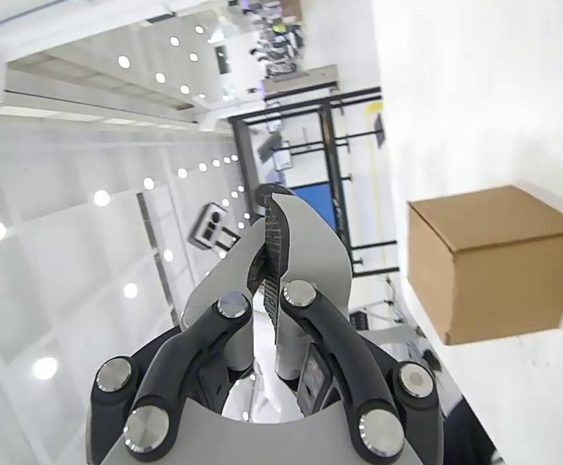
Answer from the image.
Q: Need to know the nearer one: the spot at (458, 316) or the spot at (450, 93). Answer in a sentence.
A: The spot at (458, 316) is closer.
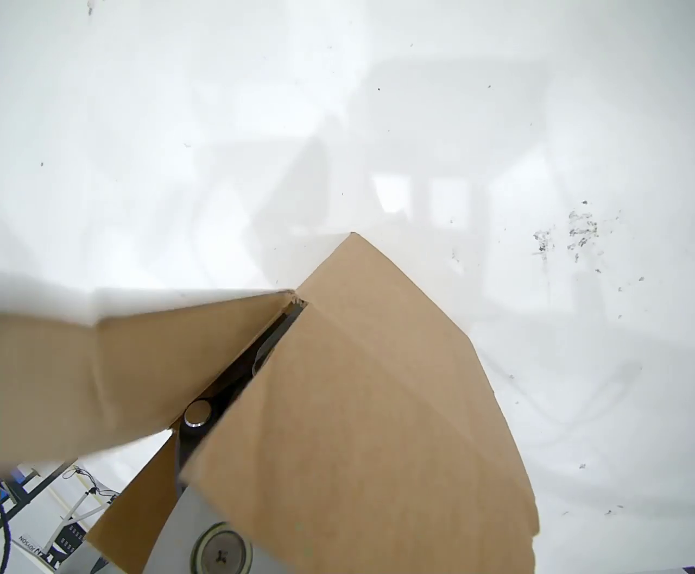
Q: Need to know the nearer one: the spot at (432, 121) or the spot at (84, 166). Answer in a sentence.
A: The spot at (432, 121) is closer.
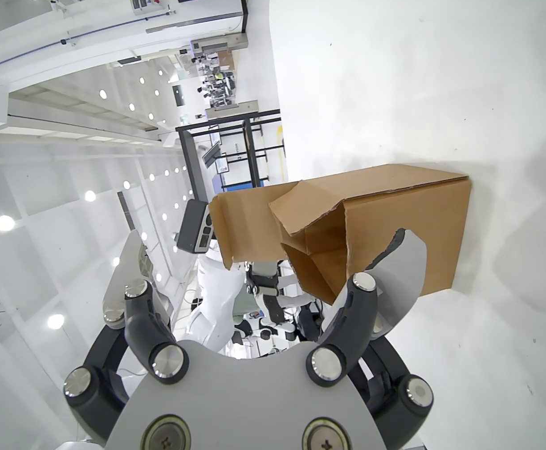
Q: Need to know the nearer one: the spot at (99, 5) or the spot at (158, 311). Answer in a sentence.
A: The spot at (158, 311) is closer.
